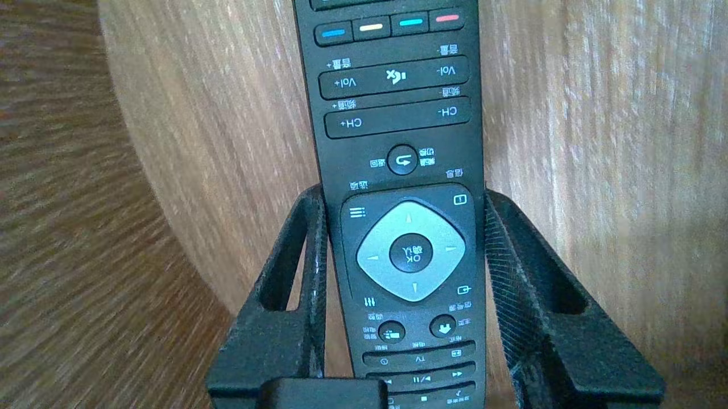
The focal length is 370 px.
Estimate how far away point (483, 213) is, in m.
0.109
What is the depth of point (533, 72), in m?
0.121
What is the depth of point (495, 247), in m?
0.103
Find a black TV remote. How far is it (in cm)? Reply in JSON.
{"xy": [390, 51], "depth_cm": 9.8}
